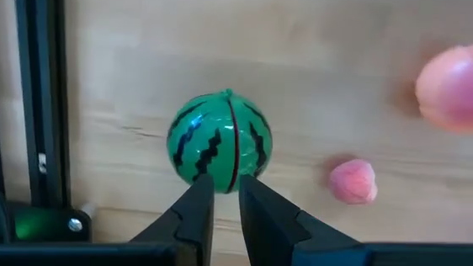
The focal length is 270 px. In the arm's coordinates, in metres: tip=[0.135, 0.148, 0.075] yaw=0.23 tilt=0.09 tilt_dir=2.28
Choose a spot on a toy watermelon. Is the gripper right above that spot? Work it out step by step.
Toy watermelon: pixel (220, 151)
Spot straight below the gripper: (228, 161)
Error right in the image ~ -0.004 m
Error up in the image ~ 0.005 m
Image right, in the arm's axes = (cos(yaw), sin(yaw)) = (cos(0.23), sin(0.23)) = (0.974, 0.228)
Image up, in the arm's axes = (-sin(yaw), cos(yaw)) = (-0.228, 0.974)
Move = error right * image right + error up * image up = -0.004 * (0.974, 0.228) + 0.005 * (-0.228, 0.974) = (-0.005, 0.004) m
New position = tip + move = (0.135, 0.148) + (-0.005, 0.004) = (0.130, 0.152) m
Length of the move = sqrt((-0.005)**2 + 0.004**2) = 0.006 m
Lined up (within 0.02 m)? 0.006 < 0.02, so yes
